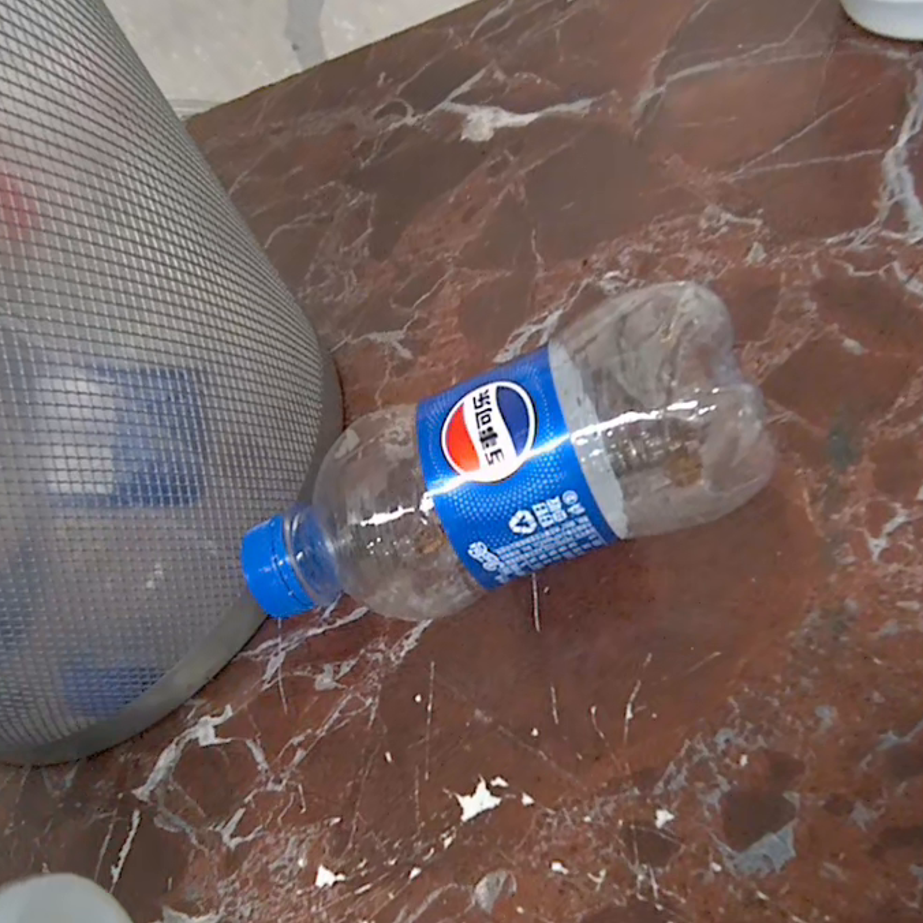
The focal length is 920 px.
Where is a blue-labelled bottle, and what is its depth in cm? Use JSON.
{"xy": [606, 438], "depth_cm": 23.5}
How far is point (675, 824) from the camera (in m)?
0.230
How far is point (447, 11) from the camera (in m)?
0.488
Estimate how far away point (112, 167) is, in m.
0.269
